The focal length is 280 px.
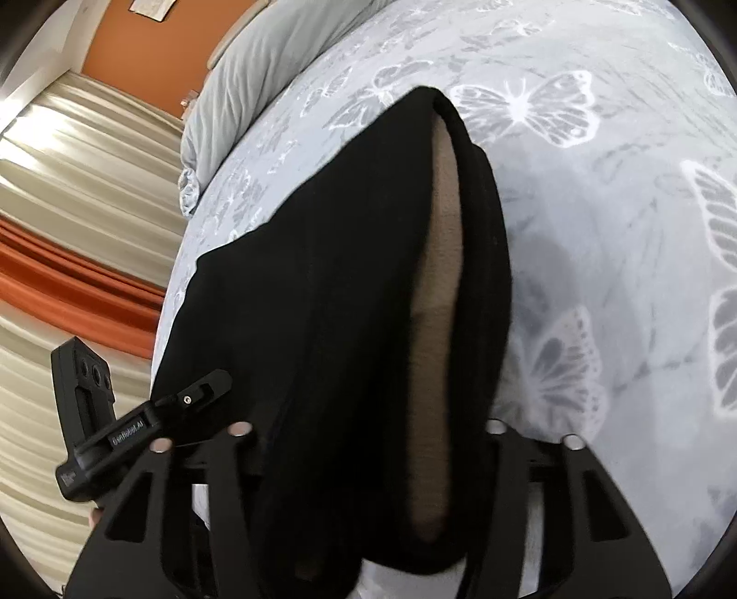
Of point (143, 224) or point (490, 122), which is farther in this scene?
point (143, 224)

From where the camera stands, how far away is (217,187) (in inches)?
28.37

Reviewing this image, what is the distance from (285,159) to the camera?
357 millimetres

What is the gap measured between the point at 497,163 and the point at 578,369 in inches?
4.36

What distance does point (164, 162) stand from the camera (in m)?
1.478

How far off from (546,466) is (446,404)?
0.038 meters

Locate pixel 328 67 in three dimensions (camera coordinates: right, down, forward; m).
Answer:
(-0.083, -0.509, 0.464)

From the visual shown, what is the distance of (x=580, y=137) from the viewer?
0.316 feet

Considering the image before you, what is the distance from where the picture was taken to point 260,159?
18.54 inches

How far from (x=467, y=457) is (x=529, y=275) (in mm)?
76

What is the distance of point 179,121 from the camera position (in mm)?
1641

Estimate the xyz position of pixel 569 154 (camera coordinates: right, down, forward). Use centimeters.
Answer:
(10.1, -7.2, 10.0)

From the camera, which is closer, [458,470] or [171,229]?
[458,470]

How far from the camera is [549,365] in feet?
0.287

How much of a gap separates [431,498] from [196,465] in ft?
0.229

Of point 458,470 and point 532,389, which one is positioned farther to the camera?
point 532,389

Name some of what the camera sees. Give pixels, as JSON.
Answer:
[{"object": "butterfly-print bedspread", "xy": [621, 230]}]

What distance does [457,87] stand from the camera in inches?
6.62
